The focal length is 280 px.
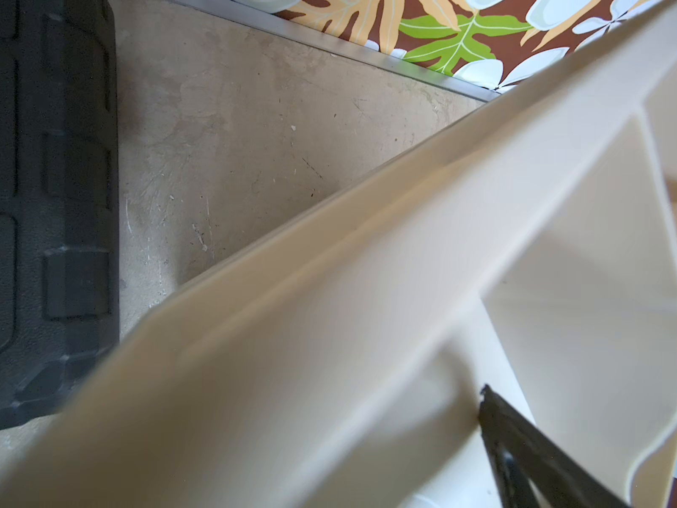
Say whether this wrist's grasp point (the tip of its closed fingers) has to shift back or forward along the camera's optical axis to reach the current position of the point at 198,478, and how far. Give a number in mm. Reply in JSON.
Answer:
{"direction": "back", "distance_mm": 50}

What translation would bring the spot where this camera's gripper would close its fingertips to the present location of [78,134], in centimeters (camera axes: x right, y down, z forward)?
(-16.3, -11.8, 8.3)

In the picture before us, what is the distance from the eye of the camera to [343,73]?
359 mm

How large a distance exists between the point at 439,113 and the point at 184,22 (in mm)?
345

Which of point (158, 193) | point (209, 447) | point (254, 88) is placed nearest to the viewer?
point (209, 447)

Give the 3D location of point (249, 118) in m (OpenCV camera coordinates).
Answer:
(-0.093, -0.135, 0.302)

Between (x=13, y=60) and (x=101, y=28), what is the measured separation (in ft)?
0.18

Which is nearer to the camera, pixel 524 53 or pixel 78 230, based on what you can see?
pixel 78 230

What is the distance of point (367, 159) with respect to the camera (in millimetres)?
368

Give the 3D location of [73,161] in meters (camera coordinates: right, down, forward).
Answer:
(-0.160, -0.053, 0.176)

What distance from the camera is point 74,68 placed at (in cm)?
18.0

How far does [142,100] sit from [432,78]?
1.293ft

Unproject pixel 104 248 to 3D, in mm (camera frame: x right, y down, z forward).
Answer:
(-148, -3, 184)

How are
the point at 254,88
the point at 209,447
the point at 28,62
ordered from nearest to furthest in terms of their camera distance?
1. the point at 209,447
2. the point at 28,62
3. the point at 254,88

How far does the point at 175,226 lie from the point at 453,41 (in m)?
0.43

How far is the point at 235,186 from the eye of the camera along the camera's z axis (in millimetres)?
291

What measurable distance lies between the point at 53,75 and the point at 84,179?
0.194 feet

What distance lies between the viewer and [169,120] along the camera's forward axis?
10.53 inches

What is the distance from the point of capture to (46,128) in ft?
0.56

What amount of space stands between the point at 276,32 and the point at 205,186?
7.76 inches

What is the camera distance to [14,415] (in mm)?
161

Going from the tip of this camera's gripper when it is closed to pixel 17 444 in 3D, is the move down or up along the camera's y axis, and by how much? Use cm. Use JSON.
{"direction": "down", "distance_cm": 7.8}

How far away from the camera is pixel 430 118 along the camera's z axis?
0.42 metres

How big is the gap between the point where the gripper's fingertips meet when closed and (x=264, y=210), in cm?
24.0

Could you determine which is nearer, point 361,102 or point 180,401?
point 180,401

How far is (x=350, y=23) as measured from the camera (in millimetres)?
358
